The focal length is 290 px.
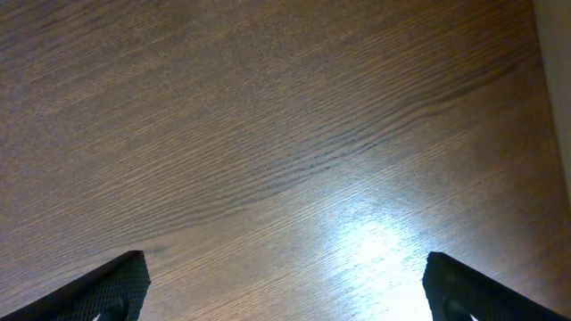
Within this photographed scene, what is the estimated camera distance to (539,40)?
0.823 ft

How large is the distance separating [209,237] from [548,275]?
1.196 feet

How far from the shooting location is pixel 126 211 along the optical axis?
0.23 m

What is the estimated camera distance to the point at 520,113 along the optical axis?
0.868 ft

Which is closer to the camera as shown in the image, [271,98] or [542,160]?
[271,98]

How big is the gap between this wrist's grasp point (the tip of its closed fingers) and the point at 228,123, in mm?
155

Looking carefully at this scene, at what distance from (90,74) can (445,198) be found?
12.50 inches

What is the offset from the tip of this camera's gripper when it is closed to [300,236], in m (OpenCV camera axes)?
(0.016, 0.035, 0.166)

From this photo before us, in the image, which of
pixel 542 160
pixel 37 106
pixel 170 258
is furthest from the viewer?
pixel 542 160

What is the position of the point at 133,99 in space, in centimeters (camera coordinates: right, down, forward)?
(-11.2, -4.5, 21.6)

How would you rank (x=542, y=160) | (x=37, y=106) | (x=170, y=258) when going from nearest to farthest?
(x=37, y=106) < (x=170, y=258) < (x=542, y=160)

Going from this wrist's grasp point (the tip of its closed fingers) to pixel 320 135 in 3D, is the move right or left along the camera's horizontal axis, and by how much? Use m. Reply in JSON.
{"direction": "right", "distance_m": 0.032}

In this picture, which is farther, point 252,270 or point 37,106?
point 252,270

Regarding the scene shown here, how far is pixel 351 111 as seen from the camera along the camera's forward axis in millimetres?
242

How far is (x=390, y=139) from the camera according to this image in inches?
9.93

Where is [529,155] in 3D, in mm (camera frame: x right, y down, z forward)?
(238, -4, 276)

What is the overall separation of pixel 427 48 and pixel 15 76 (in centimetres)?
31.2

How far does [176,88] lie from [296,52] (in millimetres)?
96

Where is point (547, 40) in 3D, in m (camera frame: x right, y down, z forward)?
(0.226, -0.102, 0.246)

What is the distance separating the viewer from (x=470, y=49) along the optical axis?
9.61 inches

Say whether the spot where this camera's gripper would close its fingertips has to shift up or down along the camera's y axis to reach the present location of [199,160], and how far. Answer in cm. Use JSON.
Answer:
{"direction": "up", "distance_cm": 3.4}

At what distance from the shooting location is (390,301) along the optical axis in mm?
292

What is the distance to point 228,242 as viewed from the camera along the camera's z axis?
25.3cm

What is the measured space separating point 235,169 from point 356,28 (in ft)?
0.49

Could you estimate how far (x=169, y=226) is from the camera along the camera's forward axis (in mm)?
243

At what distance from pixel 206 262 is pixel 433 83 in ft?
0.82
